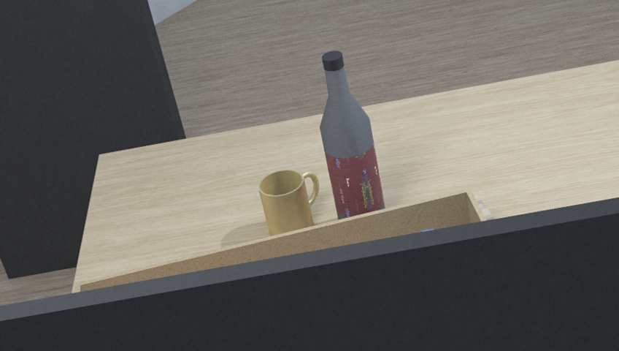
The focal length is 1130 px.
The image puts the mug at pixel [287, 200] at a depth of 174 cm.
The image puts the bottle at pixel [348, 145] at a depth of 166 cm.
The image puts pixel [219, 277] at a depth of 89 cm.
